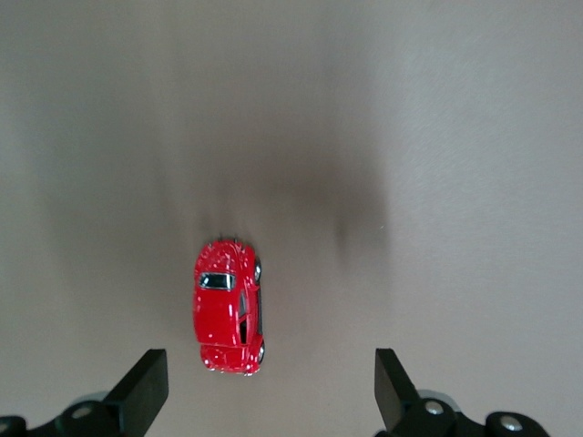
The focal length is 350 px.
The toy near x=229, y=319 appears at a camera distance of 191 mm.
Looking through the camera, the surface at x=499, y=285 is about 177 mm away.
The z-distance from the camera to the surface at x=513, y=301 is 178 mm.
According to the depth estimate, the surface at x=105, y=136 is 213 mm from the camera.
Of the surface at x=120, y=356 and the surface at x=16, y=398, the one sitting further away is the surface at x=16, y=398.
